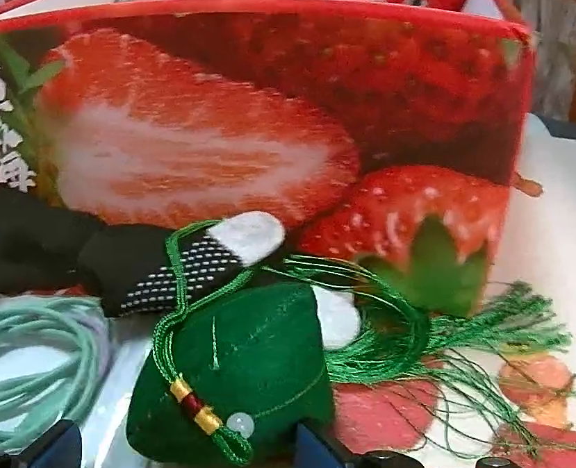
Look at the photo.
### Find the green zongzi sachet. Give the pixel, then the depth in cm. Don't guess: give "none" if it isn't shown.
(245, 371), 15.1 cm

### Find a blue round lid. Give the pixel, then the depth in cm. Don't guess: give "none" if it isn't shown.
none

